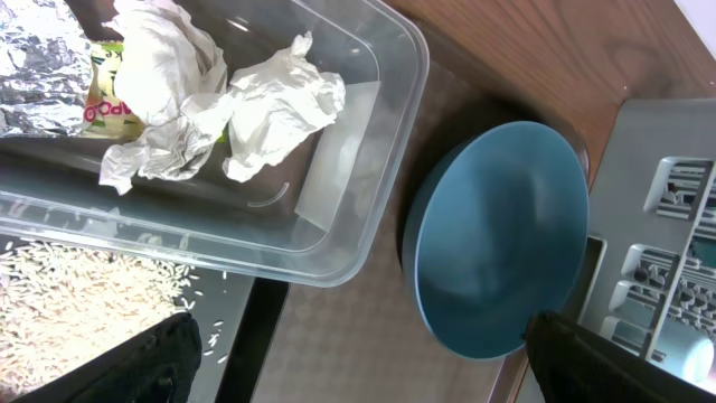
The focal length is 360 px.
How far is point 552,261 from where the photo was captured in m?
0.357

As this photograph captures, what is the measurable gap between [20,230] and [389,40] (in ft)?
0.543

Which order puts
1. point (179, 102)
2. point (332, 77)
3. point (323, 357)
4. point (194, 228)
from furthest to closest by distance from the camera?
point (323, 357)
point (194, 228)
point (332, 77)
point (179, 102)

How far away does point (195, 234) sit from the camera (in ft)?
0.521

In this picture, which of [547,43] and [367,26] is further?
[547,43]

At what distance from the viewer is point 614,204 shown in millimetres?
399

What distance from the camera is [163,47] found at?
0.175 m

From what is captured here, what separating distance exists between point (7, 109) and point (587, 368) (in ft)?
0.805

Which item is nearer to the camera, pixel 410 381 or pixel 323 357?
pixel 323 357

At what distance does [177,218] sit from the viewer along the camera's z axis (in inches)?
8.80

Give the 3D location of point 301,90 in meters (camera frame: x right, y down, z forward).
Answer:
(-0.030, -0.057, 0.185)

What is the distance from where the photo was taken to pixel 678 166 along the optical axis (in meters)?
0.366

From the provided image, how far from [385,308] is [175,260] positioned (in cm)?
20.7

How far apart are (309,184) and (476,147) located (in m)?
0.144

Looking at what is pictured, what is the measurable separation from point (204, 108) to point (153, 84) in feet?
0.108

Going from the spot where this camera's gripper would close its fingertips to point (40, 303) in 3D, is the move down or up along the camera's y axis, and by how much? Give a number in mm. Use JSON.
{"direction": "down", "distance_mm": 22}

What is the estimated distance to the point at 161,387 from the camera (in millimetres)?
81

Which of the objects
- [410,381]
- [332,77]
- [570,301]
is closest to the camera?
[332,77]

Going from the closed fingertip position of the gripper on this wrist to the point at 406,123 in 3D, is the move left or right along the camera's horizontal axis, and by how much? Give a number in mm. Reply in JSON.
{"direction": "right", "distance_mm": 24}

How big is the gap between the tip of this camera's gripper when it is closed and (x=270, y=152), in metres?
0.119

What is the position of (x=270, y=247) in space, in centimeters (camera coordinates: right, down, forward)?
(-4.5, 2.3, 18.0)

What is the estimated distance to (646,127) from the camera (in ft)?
1.304

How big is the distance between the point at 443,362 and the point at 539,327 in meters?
0.294

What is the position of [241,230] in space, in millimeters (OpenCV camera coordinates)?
(-78, 18, 238)

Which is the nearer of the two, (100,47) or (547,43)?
(100,47)

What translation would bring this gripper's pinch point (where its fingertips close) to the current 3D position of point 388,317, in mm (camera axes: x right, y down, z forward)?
(25, 66, 218)

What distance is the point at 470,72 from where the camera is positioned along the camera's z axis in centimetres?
30.6
